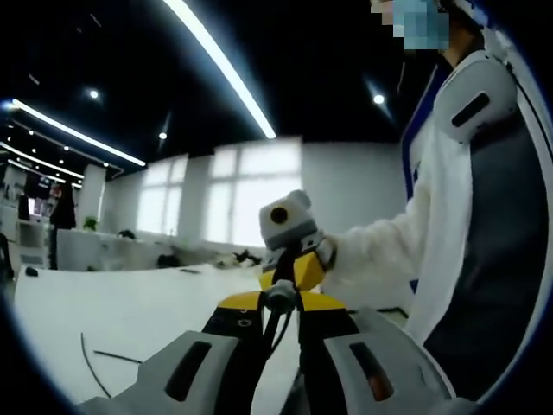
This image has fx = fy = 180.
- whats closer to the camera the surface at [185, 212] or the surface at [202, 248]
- The surface at [202, 248]
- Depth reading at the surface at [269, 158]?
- 2.91 m
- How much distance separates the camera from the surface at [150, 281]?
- 0.85 m
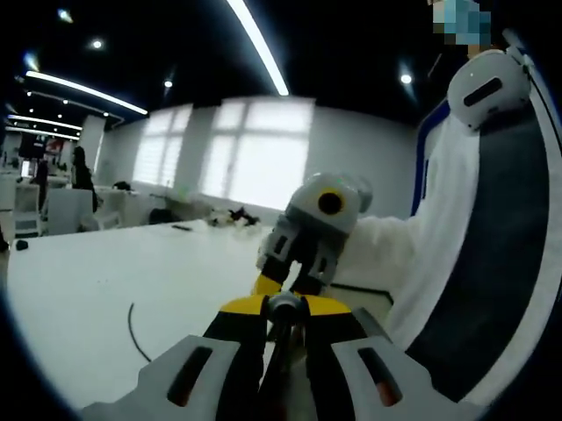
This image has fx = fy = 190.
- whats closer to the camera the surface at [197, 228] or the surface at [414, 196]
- The surface at [197, 228]
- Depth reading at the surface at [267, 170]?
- 2.64 m
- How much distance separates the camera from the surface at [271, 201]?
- 2.65 m
